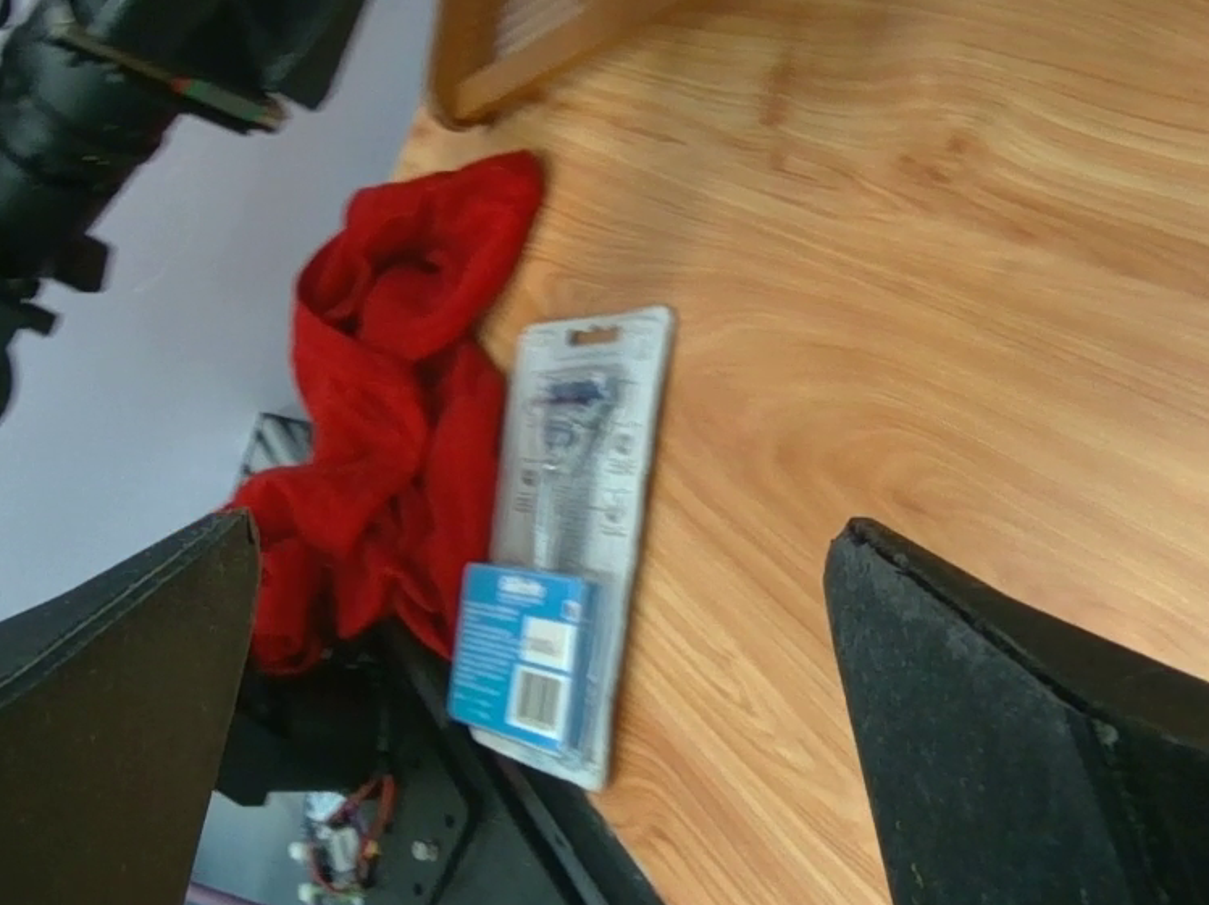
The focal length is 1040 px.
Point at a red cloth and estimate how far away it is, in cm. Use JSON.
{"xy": [376, 517], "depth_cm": 50.4}
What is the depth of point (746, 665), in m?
0.366
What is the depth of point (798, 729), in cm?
34.3
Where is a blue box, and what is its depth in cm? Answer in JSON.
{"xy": [520, 654], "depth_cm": 43.7}
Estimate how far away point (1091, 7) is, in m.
0.307
